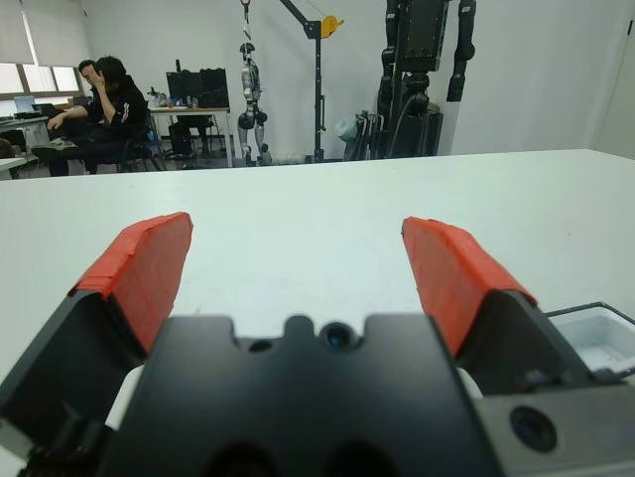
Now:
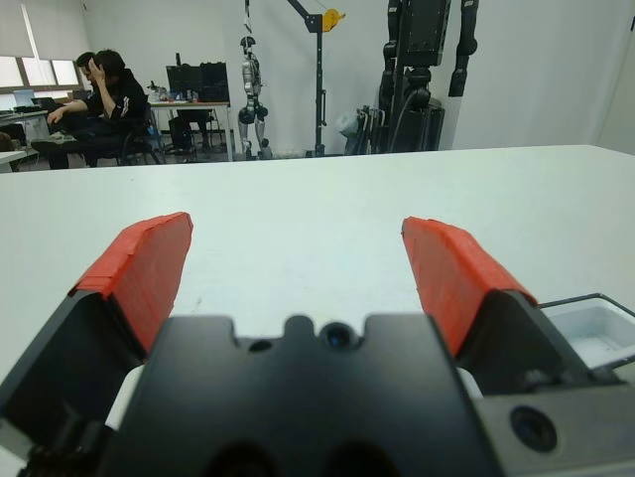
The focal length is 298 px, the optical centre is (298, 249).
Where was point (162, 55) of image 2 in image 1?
[162, 61]
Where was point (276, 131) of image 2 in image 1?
[275, 136]
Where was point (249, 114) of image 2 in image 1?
[249, 120]
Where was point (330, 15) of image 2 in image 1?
[329, 21]
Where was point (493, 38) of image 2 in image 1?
[491, 39]
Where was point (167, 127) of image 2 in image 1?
[167, 133]
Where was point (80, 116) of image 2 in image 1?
[81, 122]
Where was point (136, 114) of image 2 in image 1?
[136, 120]
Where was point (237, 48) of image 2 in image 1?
[237, 54]
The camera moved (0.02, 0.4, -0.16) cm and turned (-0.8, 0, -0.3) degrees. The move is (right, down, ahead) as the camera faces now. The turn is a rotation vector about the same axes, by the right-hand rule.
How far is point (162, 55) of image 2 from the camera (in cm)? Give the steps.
Match in image 1: (162, 61)
Lens distortion: small
Without the rotation = (162, 61) rotated by (0.8, 0, 0.3) degrees = (162, 54)
Parallax in y = 54 - 55 = -1 px, too small to triangulate
Estimated depth ≈ 339.8 cm
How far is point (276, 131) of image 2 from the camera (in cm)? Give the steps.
Match in image 1: (275, 136)
Lens distortion: small
Without the rotation = (275, 136) rotated by (0.8, 0, 0.3) degrees = (275, 131)
Parallax in x = 275 - 276 = -1 px, too small to triangulate
Estimated depth ≈ 300.6 cm
